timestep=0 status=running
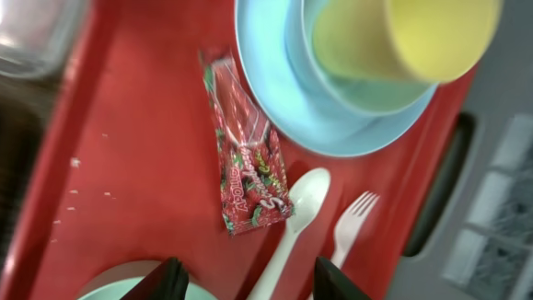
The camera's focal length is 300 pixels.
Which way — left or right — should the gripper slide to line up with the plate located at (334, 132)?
Right.
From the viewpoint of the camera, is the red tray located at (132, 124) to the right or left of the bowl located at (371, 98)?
Left.
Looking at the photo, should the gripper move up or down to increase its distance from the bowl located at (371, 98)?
Down.
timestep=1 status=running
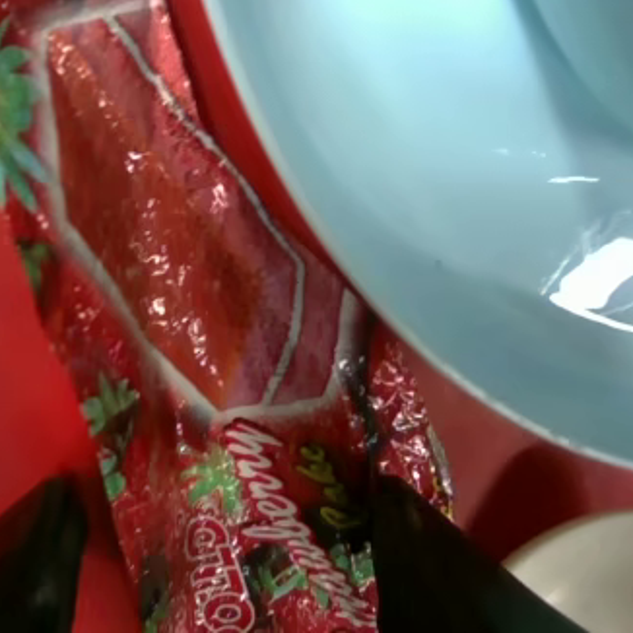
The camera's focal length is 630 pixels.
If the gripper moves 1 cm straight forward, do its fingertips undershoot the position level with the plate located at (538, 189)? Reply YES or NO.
YES.
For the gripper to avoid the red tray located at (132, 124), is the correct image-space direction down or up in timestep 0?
Down.
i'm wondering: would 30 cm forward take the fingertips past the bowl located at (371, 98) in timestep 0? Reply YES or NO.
YES.
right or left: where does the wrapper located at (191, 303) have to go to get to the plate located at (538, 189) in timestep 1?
Right.
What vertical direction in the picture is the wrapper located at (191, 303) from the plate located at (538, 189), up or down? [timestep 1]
Down.
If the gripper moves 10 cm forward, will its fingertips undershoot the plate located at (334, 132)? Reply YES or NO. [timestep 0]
YES.
